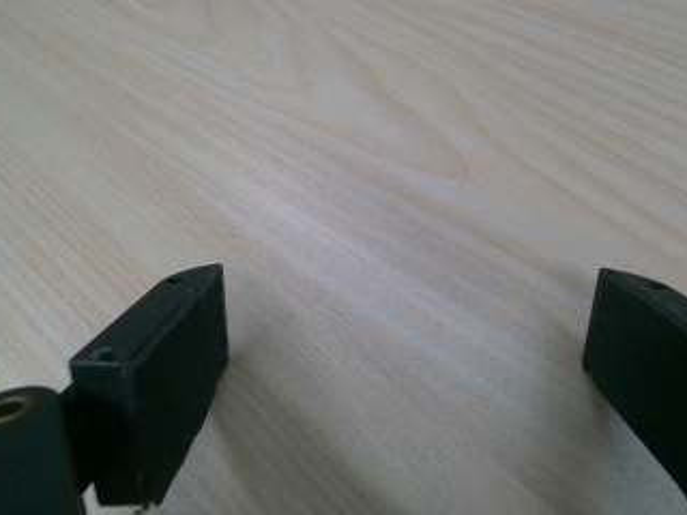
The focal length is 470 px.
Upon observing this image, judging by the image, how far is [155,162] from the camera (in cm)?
13.2

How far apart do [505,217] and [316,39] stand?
8.8 cm

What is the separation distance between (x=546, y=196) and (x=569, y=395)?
0.172 ft

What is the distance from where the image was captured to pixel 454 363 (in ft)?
0.332

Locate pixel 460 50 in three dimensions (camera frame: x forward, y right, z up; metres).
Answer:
(0.152, 0.039, 0.068)

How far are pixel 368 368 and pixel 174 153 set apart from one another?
0.267 ft

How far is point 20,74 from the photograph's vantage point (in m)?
0.152

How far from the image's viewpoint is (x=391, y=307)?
10.8 centimetres

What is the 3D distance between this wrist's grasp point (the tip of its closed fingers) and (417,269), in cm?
0.8

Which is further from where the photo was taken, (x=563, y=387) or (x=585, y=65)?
(x=585, y=65)

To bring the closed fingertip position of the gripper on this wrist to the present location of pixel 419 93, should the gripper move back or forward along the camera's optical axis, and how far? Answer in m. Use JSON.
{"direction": "forward", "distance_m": 0.030}

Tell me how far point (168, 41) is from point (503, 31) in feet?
0.370

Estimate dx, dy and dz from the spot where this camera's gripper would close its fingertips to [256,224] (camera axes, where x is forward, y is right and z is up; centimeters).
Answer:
(0.9, -3.5, 1.7)

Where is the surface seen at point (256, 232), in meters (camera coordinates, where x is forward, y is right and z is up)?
(0.119, -0.022, 0.006)

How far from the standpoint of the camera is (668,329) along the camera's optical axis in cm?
6.7

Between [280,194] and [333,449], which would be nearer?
[333,449]

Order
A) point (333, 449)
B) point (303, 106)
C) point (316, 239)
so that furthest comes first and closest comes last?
1. point (303, 106)
2. point (316, 239)
3. point (333, 449)

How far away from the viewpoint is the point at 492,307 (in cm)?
10.7

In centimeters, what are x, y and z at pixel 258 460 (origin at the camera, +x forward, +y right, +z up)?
(9.3, -1.7, -4.1)

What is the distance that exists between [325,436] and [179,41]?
135 millimetres

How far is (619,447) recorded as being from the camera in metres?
0.092

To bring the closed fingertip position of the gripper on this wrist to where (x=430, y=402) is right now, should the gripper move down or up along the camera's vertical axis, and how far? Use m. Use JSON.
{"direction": "down", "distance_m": 0.022}

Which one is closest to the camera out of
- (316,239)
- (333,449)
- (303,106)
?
(333,449)

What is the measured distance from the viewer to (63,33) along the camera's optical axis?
161 mm

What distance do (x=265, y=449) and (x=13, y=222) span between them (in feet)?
0.294

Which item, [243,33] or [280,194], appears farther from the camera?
[243,33]

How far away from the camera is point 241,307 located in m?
0.109
